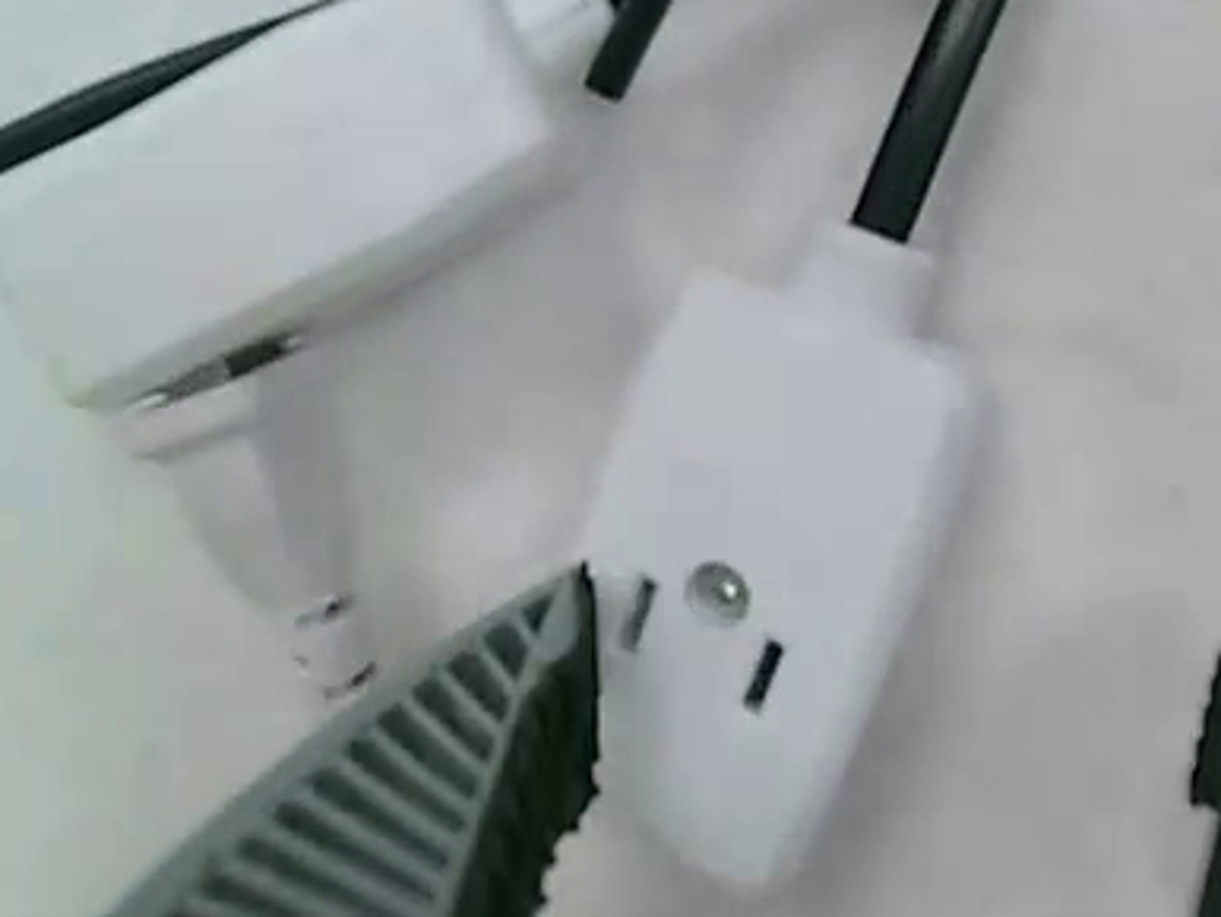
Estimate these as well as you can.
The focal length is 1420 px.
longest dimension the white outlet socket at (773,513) 5.4cm
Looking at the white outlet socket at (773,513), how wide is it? 2.9cm
